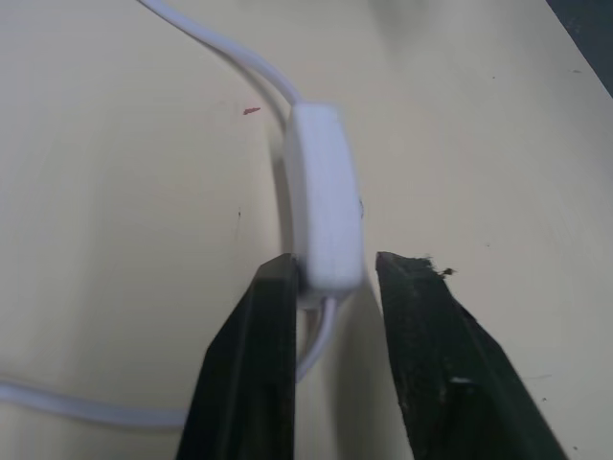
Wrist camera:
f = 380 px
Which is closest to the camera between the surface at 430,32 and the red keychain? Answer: Red keychain not visible
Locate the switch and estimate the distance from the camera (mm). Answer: 326,192, 95 millimeters
